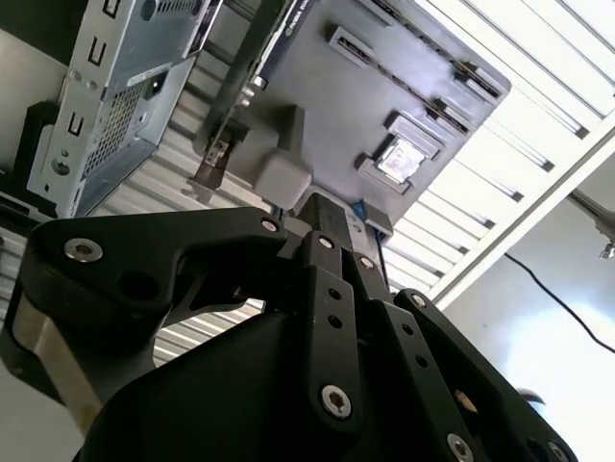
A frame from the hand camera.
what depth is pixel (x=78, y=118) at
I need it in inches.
7.1 in
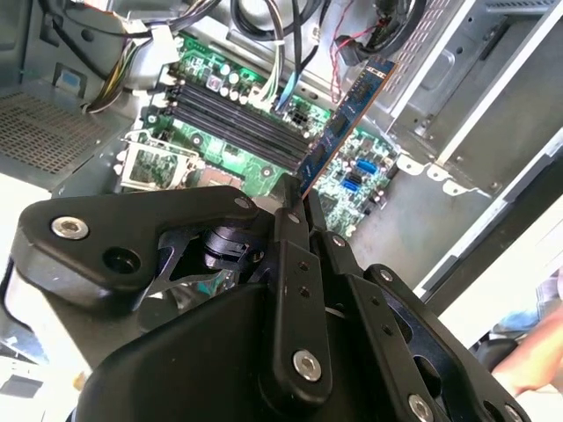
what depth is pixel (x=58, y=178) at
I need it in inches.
8.4 in
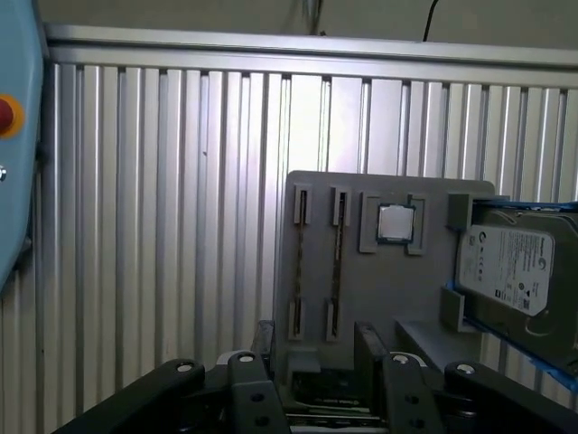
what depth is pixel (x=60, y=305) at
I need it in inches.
14.0 in
